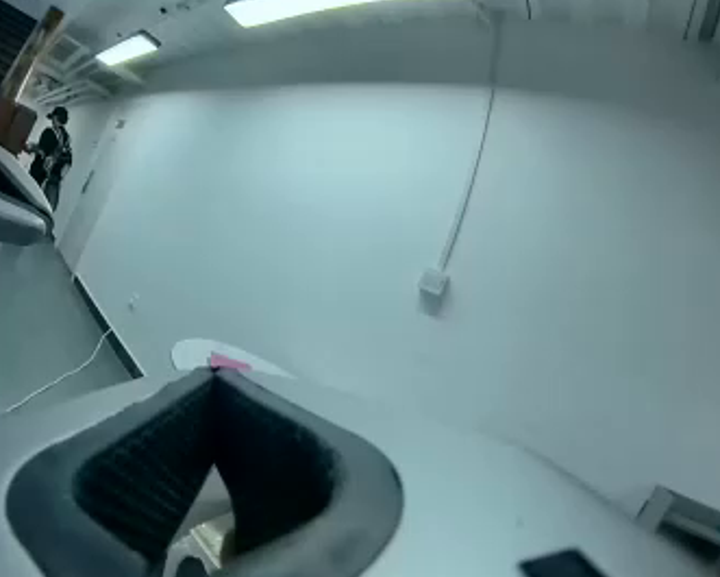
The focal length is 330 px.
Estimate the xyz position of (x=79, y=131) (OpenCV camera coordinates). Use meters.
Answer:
(-3.894, -2.144, 3.124)

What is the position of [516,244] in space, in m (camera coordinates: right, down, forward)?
(0.563, -0.133, 1.225)

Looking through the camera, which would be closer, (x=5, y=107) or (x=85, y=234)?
(x=5, y=107)

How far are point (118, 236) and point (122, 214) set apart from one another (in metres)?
0.200

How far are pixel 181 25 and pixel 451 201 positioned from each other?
2337mm

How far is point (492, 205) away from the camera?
1267 millimetres

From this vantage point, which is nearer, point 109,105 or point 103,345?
point 103,345

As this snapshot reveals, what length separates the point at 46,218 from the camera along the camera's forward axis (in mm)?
167

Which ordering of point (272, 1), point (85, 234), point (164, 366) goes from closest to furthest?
1. point (272, 1)
2. point (164, 366)
3. point (85, 234)

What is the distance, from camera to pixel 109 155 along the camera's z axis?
8.255ft

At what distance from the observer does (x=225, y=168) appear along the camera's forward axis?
1800 millimetres

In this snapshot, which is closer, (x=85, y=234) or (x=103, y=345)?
(x=103, y=345)

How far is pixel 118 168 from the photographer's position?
2374mm

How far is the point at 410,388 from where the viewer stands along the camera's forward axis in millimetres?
1289

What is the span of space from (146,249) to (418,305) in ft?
6.009

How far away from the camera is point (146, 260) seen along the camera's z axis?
1.944 m

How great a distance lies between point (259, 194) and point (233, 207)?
19.2 centimetres

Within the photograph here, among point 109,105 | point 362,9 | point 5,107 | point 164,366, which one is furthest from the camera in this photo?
point 109,105

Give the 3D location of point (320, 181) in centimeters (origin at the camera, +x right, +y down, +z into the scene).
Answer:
(-17.0, -50.7, 154.4)

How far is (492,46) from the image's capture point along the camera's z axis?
4.300 ft

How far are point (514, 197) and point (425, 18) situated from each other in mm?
1045

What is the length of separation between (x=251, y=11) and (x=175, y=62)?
1.957 m

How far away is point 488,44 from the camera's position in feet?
4.322
